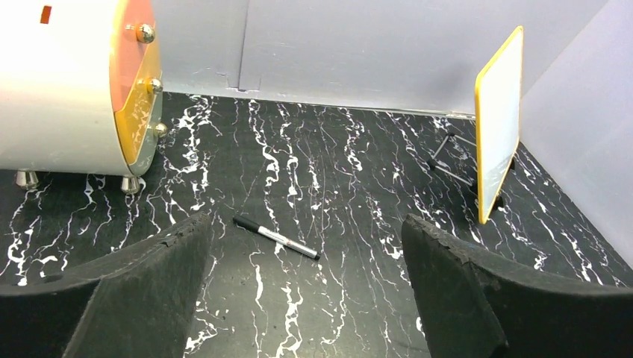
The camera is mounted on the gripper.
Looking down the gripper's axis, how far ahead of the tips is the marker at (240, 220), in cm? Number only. 18.3
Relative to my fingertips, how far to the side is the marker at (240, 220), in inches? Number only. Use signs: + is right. -4.0
